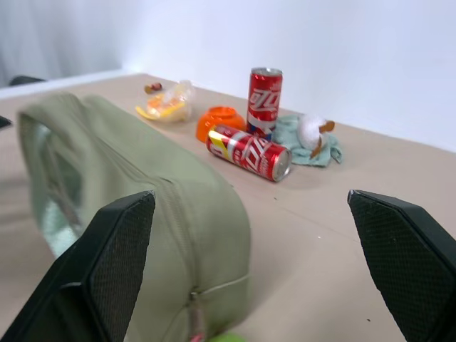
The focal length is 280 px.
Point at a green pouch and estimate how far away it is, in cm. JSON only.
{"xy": [187, 263], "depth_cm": 16.7}
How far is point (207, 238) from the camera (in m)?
0.176
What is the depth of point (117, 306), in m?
0.069
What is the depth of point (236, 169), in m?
0.462
